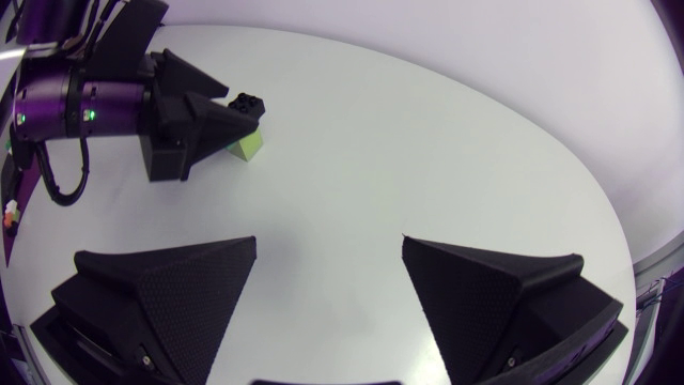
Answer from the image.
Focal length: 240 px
Between pixel (x=200, y=225) and pixel (x=324, y=36), which is at greater depth?
=> pixel (x=324, y=36)
Between pixel (x=492, y=257) and pixel (x=368, y=267), which is at greater depth?
=> pixel (x=368, y=267)
Between pixel (x=144, y=128) and pixel (x=319, y=163), which is at greater depth?
=> pixel (x=319, y=163)
Find the distance between pixel (x=249, y=60) and pixel (x=492, y=257). Roughly is fine.
=> 447 millimetres
How far away from the viewer does pixel (x=249, y=60) sit? Roughly is fine.
=> 382 millimetres
How far is pixel (x=368, y=267) to pixel (x=200, y=225)? Roughly is fine.
=> 175 millimetres
Using depth, how far is pixel (x=144, y=128) from pixel (x=319, y=163)? Roughly is fine.
=> 188 millimetres
